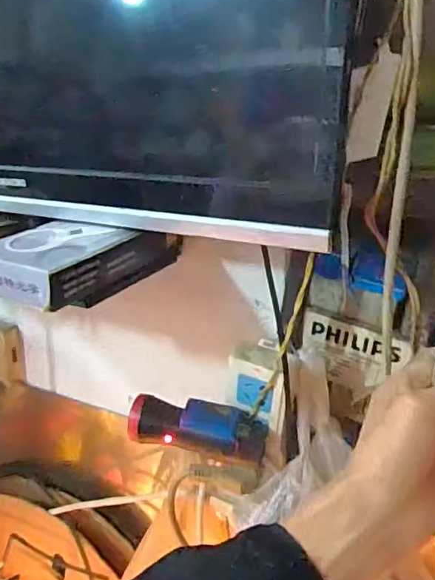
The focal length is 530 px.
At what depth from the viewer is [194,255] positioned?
58.7 centimetres

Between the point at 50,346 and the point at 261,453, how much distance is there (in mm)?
332

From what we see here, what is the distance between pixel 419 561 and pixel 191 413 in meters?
0.23

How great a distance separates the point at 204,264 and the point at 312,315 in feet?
0.41

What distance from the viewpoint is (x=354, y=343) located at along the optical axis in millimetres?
548

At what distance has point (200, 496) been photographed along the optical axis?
0.56m

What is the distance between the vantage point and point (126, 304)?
2.092 feet

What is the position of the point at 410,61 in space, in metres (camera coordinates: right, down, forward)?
(0.126, -0.155, 0.368)

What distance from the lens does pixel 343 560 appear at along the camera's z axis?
35.3 cm

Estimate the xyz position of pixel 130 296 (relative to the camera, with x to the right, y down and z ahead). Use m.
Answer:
(-0.108, 0.006, 0.632)

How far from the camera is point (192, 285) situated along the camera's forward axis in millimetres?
601

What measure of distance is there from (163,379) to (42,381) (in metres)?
0.20

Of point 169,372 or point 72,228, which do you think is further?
point 169,372

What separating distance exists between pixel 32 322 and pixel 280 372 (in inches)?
14.37

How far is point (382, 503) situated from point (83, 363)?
44.6 cm

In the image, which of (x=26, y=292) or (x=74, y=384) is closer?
(x=26, y=292)

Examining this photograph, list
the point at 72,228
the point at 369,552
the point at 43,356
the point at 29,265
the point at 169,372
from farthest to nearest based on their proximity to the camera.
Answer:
the point at 43,356, the point at 169,372, the point at 72,228, the point at 29,265, the point at 369,552

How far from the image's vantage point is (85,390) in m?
0.72

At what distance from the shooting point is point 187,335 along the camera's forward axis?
62.2 centimetres

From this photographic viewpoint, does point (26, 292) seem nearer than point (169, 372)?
Yes

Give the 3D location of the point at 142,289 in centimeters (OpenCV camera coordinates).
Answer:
(-9.2, -0.2, 62.4)

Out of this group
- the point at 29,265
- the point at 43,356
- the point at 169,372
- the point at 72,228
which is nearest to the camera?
the point at 29,265

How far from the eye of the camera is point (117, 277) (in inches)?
18.24
